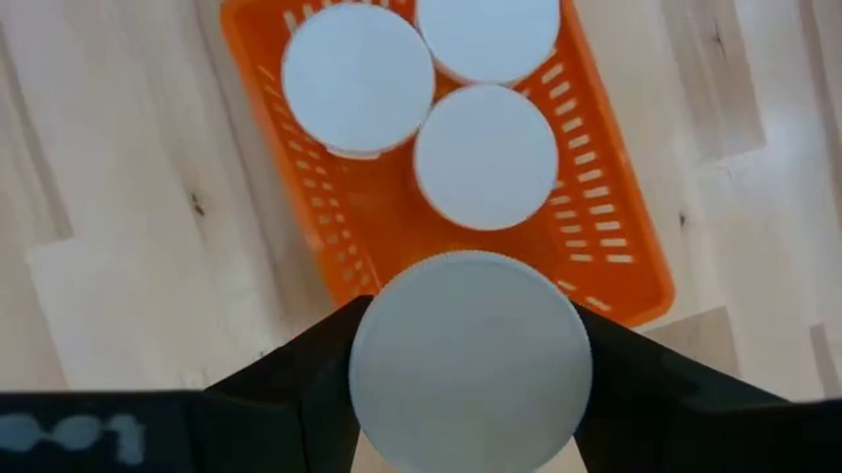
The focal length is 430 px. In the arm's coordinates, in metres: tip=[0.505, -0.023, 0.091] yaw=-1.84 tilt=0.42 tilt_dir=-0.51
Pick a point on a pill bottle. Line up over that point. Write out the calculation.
Pill bottle: pixel (470, 361)
Going straight down, the gripper lands at: (463, 315)
Offset right in the image: about -0.006 m
Offset up in the image: about -0.004 m
Image right, in the arm's axes = (cos(yaw), sin(yaw)) = (cos(-1.84), sin(-1.84)) = (-0.266, -0.964)
Image up, in the arm's axes = (-sin(yaw), cos(yaw)) = (0.964, -0.266)
Move = offset right * image right + offset up * image up = -0.006 * (-0.266, -0.964) + (-0.004) * (0.964, -0.266) = (-0.002, 0.007) m
Target = tip + move = (0.505, -0.023) + (-0.002, 0.007) = (0.503, -0.016) m
Length of the move = sqrt((-0.002)^2 + 0.007^2) = 0.007 m
Lined up already (within 0.02 m)? 0.007 < 0.02, so yes
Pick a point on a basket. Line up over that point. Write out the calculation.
Basket: pixel (619, 225)
Going straight down, the gripper lands at: (463, 315)
Offset right in the image: about 0.069 m
Offset up in the image: about 0.027 m
Image right, in the arm's axes = (cos(yaw), sin(yaw)) = (cos(-1.84), sin(-1.84)) = (-0.266, -0.964)
Image up, in the arm's axes = (-sin(yaw), cos(yaw)) = (0.964, -0.266)
Move = offset right * image right + offset up * image up = 0.069 * (-0.266, -0.964) + 0.027 * (0.964, -0.266) = (0.008, -0.074) m
Target = tip + move = (0.505, -0.023) + (0.008, -0.074) = (0.513, -0.097) m
Length of the move = sqrt(0.008^2 + (-0.074)^2) = 0.074 m
Lined up already (within 0.02 m)? 0.074 >= 0.02, so no
